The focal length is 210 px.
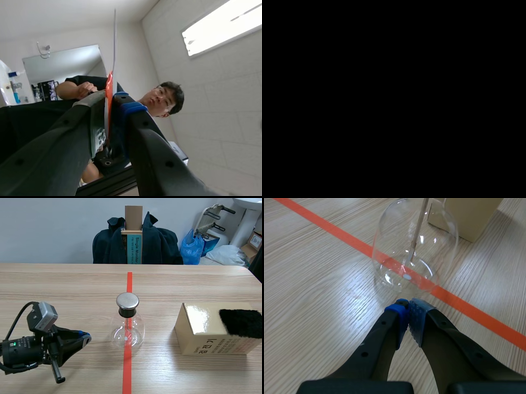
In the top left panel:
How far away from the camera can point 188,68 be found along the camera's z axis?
2.129 m

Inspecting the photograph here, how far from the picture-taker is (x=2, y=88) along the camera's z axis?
6.257 ft

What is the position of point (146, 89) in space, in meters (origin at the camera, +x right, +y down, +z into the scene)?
(0.213, -0.109, 2.744)

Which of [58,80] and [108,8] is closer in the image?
[108,8]

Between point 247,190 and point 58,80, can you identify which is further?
point 58,80

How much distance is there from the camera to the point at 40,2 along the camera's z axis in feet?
5.634

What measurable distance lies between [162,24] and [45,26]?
50.60 inches

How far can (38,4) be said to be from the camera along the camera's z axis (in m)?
1.735

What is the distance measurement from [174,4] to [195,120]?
125.4cm

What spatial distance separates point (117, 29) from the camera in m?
2.641

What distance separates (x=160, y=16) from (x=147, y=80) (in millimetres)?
834

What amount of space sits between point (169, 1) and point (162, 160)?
2299 mm

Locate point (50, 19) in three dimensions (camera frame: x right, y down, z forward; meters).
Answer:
(-0.819, -0.797, 2.039)

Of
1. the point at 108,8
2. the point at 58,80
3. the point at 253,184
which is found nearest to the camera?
the point at 253,184

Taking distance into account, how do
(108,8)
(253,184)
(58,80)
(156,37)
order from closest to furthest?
(253,184)
(108,8)
(156,37)
(58,80)

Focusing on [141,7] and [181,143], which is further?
[181,143]

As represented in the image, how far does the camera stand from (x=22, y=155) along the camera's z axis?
66 mm

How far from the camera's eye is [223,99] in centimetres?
181.0

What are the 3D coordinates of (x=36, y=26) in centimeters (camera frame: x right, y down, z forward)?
(-98.6, -74.6, 210.2)

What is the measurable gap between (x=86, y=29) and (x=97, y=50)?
292 mm

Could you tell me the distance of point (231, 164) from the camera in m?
1.967

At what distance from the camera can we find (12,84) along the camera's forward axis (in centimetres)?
222.1

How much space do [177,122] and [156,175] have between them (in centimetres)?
264.2
